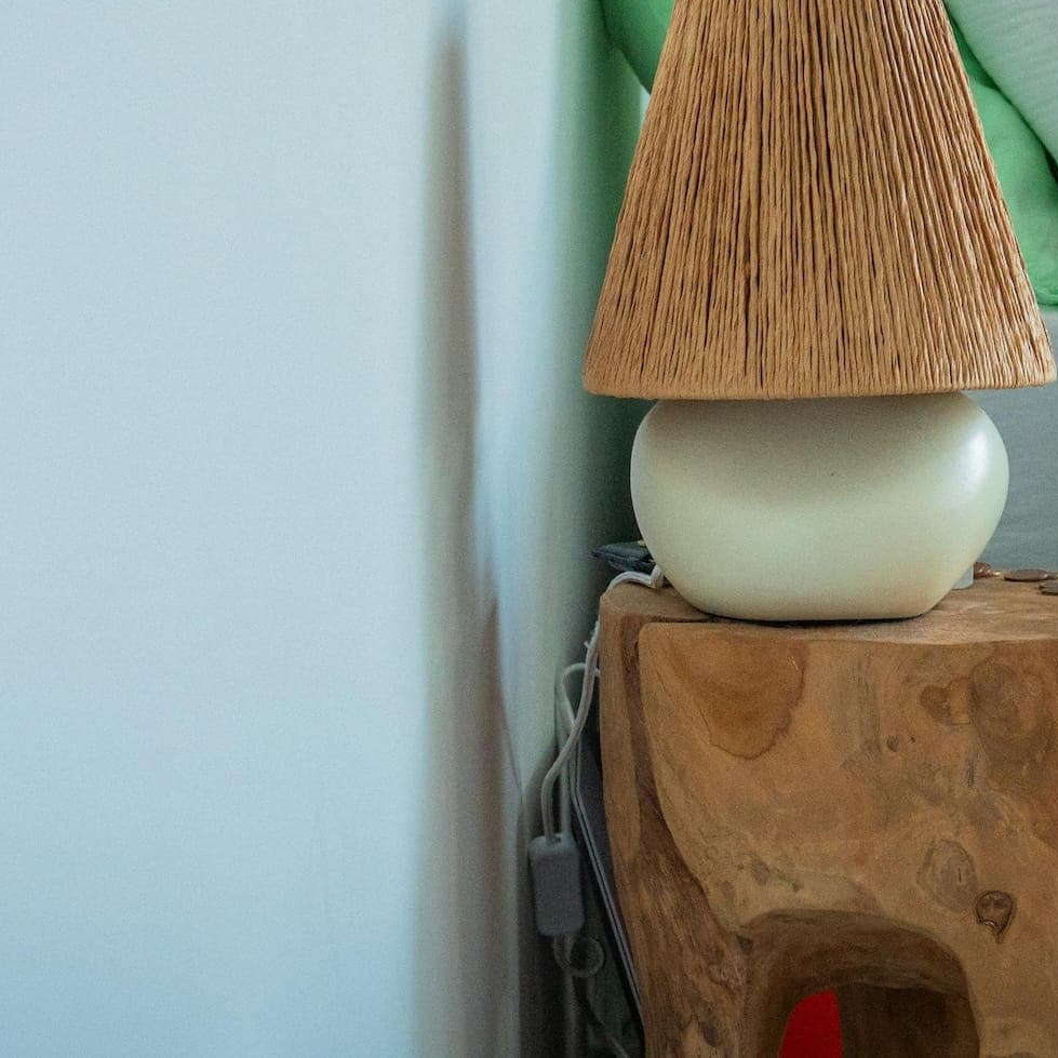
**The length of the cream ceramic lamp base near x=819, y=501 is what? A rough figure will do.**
0.2 m

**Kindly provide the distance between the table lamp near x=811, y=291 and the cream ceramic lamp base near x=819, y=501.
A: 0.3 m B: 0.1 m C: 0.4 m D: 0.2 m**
B: 0.1 m

